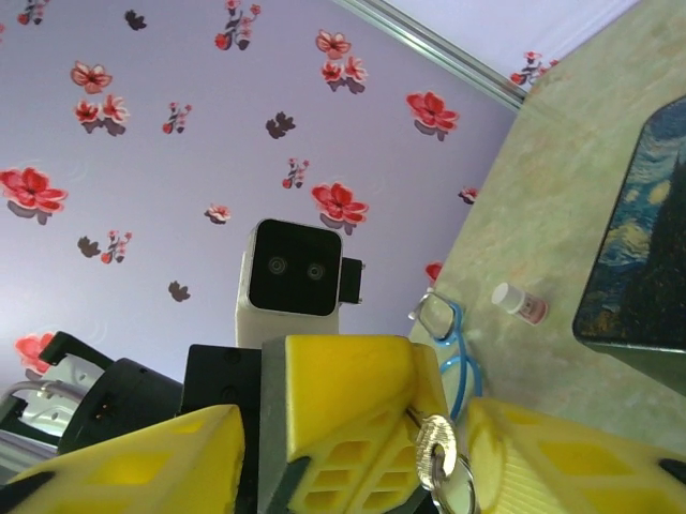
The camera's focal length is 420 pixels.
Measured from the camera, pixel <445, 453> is 0.088m away.
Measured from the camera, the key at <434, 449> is 0.091m away.
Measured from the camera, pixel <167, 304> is 0.764m away.
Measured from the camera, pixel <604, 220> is 0.417m away.
